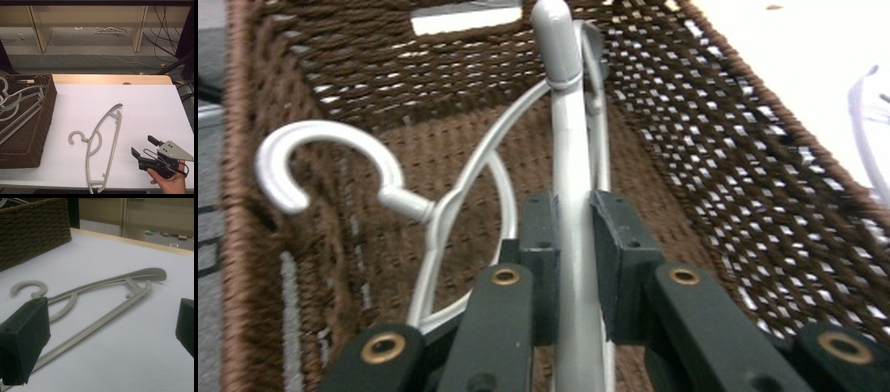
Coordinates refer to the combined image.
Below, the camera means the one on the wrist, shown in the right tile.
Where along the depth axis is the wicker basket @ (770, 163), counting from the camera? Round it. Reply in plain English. The wicker basket @ (770, 163) sits about 20 cm away.
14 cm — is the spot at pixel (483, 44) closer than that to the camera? nope
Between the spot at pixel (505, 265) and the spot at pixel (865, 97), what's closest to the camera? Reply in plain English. the spot at pixel (505, 265)
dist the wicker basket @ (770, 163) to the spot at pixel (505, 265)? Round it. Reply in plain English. Around 19 cm.
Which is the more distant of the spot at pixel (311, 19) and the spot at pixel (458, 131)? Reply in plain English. The spot at pixel (458, 131), by depth.
